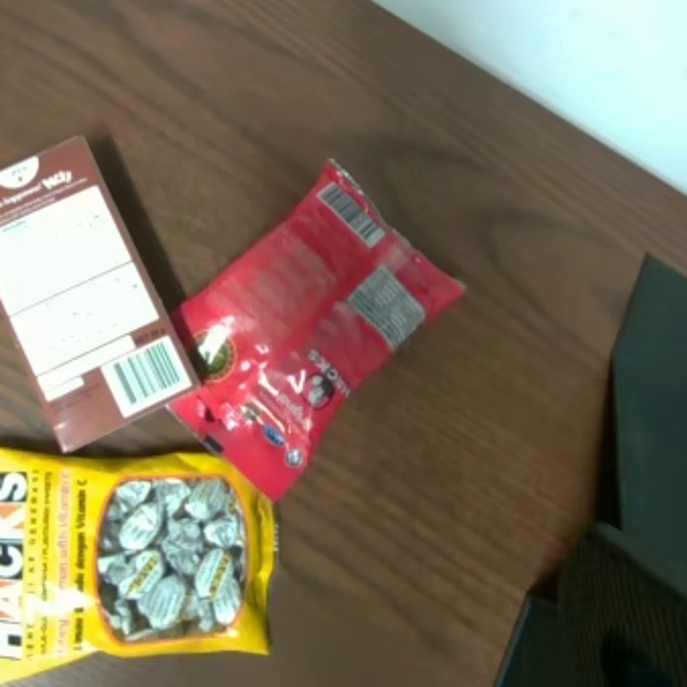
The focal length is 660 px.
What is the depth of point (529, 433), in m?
0.41
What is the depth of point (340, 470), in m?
0.38
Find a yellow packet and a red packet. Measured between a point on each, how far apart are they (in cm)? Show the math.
Yellow packet: pixel (116, 547), depth: about 33.1 cm
Red packet: pixel (301, 318), depth: about 35.9 cm
Difference across the image: about 15.0 cm
Depth difference = 35.9 - 33.1 = 2.8 cm
Total distance = sqrt(difference across the image^2 + depth difference^2) = sqrt(15.0^2 + 2.8^2) = 15.3 cm
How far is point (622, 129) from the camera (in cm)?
47.0
